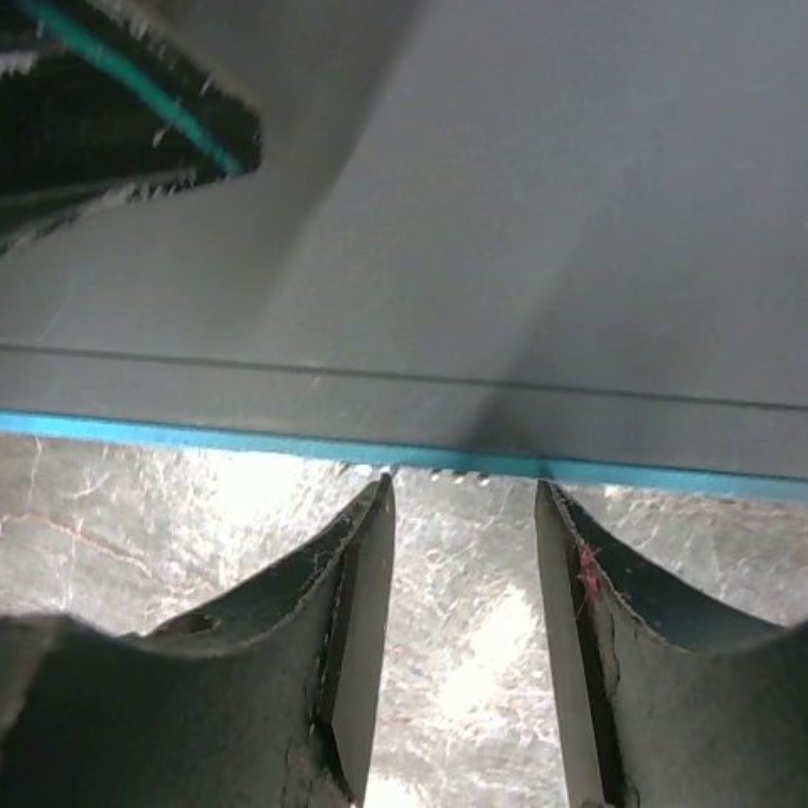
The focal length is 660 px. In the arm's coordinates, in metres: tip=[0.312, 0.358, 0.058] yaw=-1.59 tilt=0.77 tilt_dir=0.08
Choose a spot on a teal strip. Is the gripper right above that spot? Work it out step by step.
Teal strip: pixel (66, 29)
Where the gripper would land: (465, 496)
Offset right in the image ≈ -0.045 m
Offset up in the image ≈ 0.076 m
Image right, in the arm's axes = (cos(yaw), sin(yaw)) = (cos(-1.59), sin(-1.59)) = (-0.019, -1.000)
Image up, in the arm's axes = (-sin(yaw), cos(yaw)) = (1.000, -0.019)
Move = offset right * image right + offset up * image up = -0.045 * (-0.019, -1.000) + 0.076 * (1.000, -0.019) = (0.077, 0.044) m
New position = tip + move = (0.312, 0.358) + (0.077, 0.044) = (0.389, 0.402) m
Length of the move = sqrt(0.077^2 + 0.044^2) = 0.089 m
Lined up (within 0.02 m)? 0.089 >= 0.02, so no
